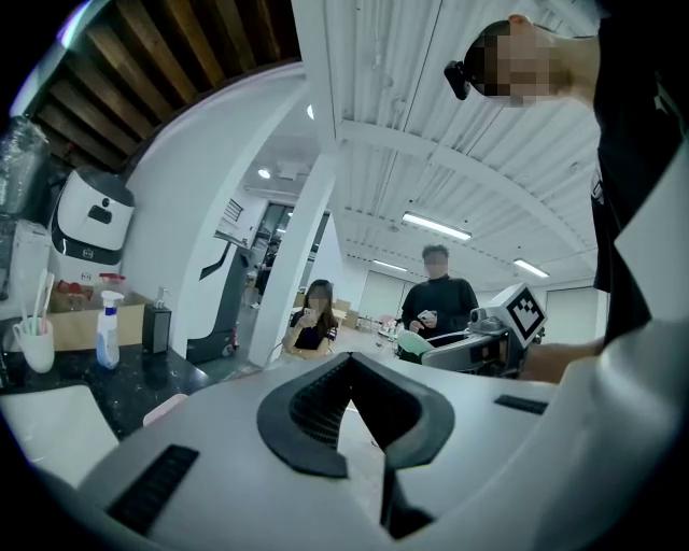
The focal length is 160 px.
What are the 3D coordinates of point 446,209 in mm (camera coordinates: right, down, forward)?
(1626, -1060, 2293)

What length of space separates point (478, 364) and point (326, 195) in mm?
1842

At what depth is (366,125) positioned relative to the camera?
52.35 inches

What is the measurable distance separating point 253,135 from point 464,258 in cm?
452.7

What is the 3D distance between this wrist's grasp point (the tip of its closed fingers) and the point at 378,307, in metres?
4.775

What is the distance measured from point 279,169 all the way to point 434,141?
5.719 m

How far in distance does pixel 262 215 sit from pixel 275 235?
3.988 feet

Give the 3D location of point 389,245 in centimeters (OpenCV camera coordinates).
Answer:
(113.7, -75.4, 416.7)

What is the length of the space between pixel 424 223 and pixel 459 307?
1.646 metres

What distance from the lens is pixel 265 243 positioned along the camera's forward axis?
6.659 m

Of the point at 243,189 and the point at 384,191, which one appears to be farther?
the point at 243,189

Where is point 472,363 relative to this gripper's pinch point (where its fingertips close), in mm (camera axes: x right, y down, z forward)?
(141, 52, 39)

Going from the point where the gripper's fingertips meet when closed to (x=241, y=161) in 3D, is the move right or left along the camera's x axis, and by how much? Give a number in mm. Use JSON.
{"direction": "left", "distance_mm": 582}

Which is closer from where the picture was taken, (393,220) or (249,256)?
(249,256)

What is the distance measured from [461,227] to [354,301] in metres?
3.550

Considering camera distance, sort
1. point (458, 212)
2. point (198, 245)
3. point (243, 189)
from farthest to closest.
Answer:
1. point (243, 189)
2. point (458, 212)
3. point (198, 245)

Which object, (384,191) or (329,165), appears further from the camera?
(384,191)

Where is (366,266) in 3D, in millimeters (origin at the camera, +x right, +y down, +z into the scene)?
(654, -258, 5139)

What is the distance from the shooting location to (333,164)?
1.619 meters

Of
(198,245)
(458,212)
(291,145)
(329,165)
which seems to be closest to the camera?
(198,245)

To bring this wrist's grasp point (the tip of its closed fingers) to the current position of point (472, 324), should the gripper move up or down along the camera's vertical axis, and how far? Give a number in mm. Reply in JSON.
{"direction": "down", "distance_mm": 27}

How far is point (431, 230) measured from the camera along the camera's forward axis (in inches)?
119.87

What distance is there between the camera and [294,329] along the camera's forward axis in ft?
3.566

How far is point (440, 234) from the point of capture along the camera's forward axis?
9.932 feet

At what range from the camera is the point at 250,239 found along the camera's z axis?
6.603m

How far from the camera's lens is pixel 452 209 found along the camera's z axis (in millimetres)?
2227

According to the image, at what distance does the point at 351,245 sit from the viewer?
178.76 inches
